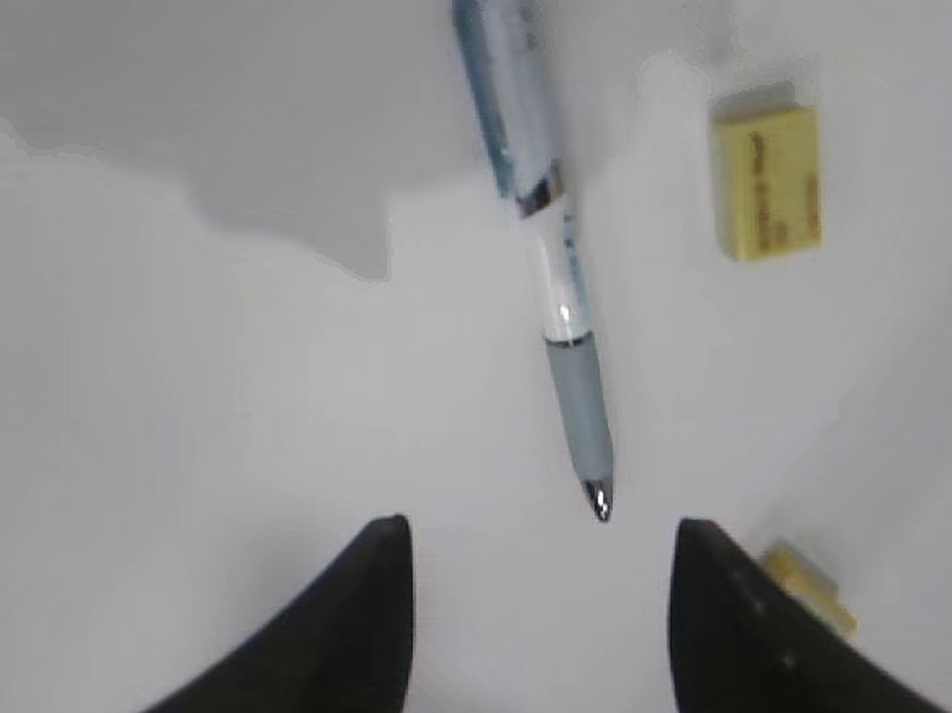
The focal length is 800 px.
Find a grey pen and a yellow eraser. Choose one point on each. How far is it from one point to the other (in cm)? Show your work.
Grey pen: at (500, 36), depth ~ 16.6 cm
Yellow eraser: at (766, 154), depth ~ 18.0 cm
Difference across the image ~ 6.2 cm
Depth difference = 18.0 - 16.6 = 1.4 cm
Total distance = sqrt(difference across the image**2 + depth difference**2) = sqrt(6.2**2 + 1.4**2) = 6.4 cm
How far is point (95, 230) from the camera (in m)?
0.167
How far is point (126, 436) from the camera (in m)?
0.185
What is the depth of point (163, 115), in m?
0.161
